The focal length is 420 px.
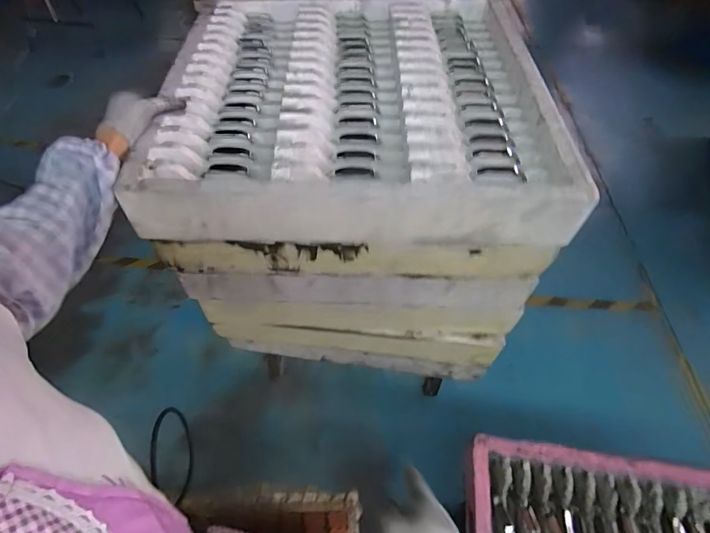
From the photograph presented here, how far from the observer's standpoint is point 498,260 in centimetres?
56.9

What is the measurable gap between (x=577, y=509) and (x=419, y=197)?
0.627 m

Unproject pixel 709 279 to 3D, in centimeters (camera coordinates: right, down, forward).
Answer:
(161.7, 5.9, 205.3)

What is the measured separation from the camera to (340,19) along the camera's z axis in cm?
79.7

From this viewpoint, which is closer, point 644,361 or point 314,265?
point 314,265

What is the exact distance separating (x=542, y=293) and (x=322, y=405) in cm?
98.5

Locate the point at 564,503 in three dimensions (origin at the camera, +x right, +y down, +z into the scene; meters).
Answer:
(0.345, 0.394, 0.728)

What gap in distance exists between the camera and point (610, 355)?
1.500 metres

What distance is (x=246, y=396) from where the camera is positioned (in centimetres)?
134.6

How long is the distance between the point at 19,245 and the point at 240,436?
101.9 centimetres

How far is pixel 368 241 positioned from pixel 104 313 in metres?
1.438

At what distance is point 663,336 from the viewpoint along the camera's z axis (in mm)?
1586

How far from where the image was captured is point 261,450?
125.4cm

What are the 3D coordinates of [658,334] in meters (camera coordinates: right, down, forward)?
(1.080, 0.243, 1.589)

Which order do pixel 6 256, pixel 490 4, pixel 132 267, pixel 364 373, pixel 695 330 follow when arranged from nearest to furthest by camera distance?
pixel 6 256 < pixel 490 4 < pixel 364 373 < pixel 132 267 < pixel 695 330

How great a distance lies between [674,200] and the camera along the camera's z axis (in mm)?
2238

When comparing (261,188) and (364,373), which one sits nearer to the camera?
(261,188)

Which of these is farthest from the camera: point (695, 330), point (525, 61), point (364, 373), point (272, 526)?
point (695, 330)

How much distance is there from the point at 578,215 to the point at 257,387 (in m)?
1.145

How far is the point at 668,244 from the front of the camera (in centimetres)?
218.4

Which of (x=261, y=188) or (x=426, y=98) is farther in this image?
(x=426, y=98)

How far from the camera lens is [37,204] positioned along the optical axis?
1.409 feet

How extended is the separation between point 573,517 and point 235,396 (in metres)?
0.969
